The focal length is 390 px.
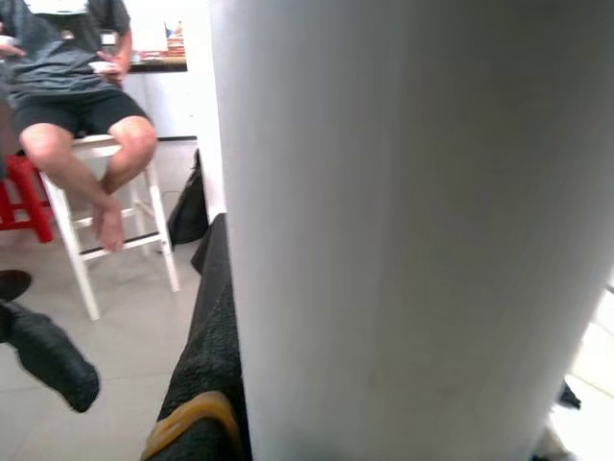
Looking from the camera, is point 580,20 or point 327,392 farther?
point 327,392

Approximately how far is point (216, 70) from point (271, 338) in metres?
0.040

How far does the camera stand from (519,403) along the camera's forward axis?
61mm

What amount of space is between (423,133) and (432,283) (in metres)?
0.019

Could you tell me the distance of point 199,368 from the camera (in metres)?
0.066

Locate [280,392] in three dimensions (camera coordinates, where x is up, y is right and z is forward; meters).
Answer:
(-0.027, -0.005, 0.063)

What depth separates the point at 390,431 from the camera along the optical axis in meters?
0.060

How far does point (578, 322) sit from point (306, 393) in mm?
42

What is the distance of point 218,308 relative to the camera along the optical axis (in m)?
0.074

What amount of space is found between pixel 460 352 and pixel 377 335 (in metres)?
0.012

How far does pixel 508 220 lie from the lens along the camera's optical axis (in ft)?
0.149

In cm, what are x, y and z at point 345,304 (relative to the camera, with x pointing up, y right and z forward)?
(-1.1, 0.5, 5.2)

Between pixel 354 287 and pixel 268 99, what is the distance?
0.087 ft

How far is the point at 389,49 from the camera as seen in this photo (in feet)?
0.133

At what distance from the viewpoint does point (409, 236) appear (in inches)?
1.85

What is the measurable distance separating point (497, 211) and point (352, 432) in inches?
1.63

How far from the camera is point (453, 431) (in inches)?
2.38

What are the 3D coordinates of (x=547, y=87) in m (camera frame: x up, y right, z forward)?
(0.014, 0.025, 0.040)

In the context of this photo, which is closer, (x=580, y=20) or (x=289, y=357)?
(x=580, y=20)

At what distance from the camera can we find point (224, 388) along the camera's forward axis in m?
0.066
